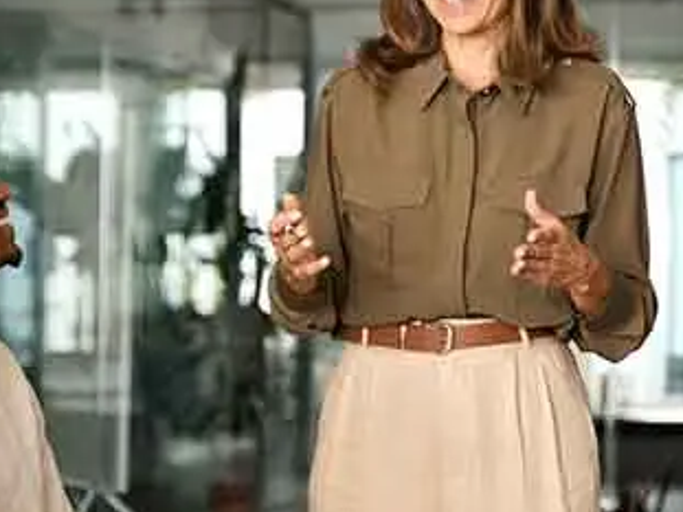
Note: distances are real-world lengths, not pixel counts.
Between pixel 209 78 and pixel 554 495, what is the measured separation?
177 inches

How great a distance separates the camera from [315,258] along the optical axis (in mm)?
3227

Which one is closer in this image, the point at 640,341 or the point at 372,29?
the point at 640,341

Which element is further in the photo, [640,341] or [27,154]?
[27,154]

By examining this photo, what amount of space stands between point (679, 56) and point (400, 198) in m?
3.83

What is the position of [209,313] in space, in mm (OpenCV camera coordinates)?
(-431, 187, 7612)

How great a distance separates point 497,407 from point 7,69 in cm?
437

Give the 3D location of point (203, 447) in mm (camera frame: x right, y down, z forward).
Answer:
(-459, 635, 7715)

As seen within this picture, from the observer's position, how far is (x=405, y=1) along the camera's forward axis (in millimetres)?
3448

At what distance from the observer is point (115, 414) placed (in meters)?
7.61

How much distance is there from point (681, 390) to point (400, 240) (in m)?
3.82

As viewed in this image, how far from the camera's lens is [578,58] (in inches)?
135

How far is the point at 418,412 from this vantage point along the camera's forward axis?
10.9 feet

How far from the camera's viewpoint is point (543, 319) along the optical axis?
10.9ft

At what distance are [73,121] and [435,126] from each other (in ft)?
13.9

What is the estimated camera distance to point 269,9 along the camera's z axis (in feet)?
25.3

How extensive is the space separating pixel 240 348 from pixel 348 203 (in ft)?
13.9

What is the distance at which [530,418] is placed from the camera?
3317mm

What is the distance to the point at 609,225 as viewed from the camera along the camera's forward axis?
343 centimetres

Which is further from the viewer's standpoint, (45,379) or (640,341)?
(45,379)

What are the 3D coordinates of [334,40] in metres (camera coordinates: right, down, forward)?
(-0.02, -0.70, 7.63)
